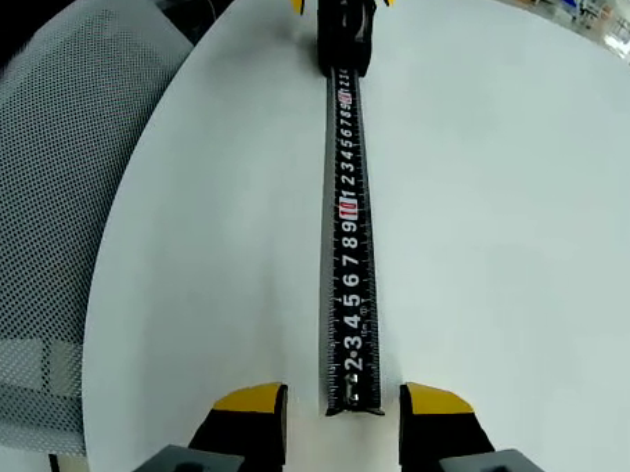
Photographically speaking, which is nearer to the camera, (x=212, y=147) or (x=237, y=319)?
(x=237, y=319)

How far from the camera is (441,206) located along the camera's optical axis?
0.533 feet

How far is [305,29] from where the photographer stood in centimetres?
26.0

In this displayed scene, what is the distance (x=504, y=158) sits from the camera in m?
0.174

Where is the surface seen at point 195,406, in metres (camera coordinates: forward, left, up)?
(0.128, 0.066, -0.089)

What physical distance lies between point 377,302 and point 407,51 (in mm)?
236

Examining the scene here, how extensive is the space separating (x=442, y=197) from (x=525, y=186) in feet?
0.228

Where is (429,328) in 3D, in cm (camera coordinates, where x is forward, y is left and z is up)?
(13.6, -5.8, -4.8)

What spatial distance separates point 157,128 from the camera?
0.216 m

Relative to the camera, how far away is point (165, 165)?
0.640ft

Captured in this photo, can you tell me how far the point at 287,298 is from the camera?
0.489 ft

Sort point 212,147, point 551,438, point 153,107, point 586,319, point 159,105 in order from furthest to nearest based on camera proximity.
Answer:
point 153,107 → point 159,105 → point 212,147 → point 586,319 → point 551,438

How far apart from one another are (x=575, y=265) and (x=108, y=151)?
1.294ft

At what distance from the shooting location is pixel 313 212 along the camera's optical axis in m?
0.168

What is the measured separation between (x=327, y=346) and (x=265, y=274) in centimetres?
5.0

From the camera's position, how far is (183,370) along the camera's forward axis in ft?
0.448

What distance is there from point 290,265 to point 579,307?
186 mm

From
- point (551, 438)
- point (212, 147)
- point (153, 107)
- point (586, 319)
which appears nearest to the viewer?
point (551, 438)

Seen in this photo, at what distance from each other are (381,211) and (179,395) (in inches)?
6.11

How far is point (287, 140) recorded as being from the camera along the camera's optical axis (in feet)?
0.631

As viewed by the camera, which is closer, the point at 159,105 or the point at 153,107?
the point at 159,105

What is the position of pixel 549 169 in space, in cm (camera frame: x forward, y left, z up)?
(16.9, -17.8, 5.3)

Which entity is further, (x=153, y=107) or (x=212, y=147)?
(x=153, y=107)
